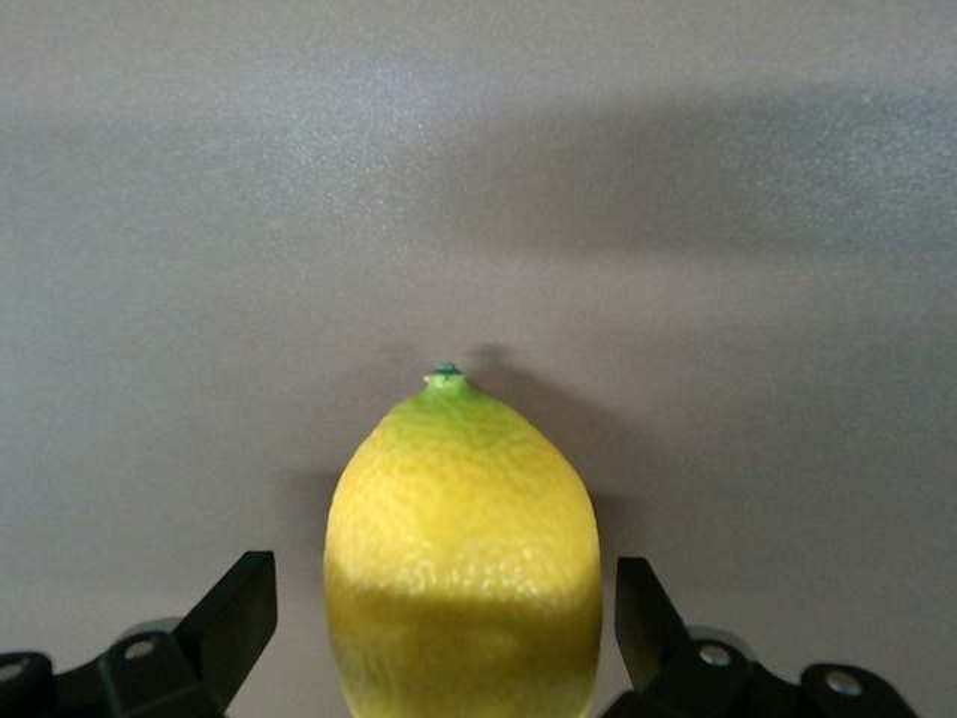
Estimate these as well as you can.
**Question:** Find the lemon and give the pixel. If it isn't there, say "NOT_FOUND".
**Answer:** [461, 555]

